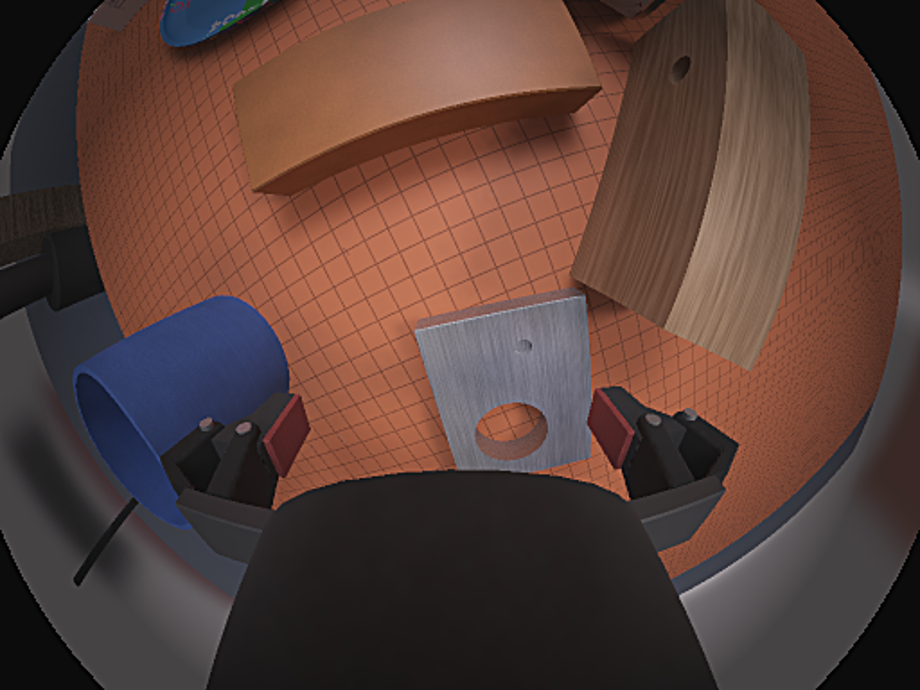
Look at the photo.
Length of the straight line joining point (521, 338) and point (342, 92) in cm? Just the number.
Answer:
12.4
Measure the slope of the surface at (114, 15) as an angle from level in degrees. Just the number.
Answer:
90
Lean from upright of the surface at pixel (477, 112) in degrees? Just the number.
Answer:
0
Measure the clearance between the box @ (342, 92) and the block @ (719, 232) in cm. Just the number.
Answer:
2.2
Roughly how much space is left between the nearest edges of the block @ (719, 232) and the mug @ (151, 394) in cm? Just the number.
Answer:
15.6
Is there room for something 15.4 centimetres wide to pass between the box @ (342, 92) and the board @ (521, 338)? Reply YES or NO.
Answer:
NO.
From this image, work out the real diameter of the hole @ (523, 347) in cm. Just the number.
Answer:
0.8
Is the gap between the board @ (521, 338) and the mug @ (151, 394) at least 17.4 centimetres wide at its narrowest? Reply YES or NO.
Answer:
NO.
